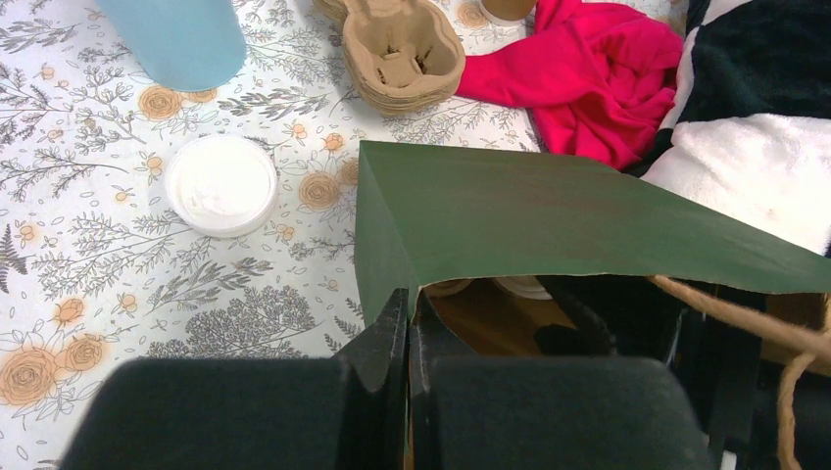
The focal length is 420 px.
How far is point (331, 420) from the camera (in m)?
0.033
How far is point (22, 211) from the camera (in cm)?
36.9
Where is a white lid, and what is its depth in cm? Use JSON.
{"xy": [220, 175], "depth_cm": 37.5}
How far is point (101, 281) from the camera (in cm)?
36.3
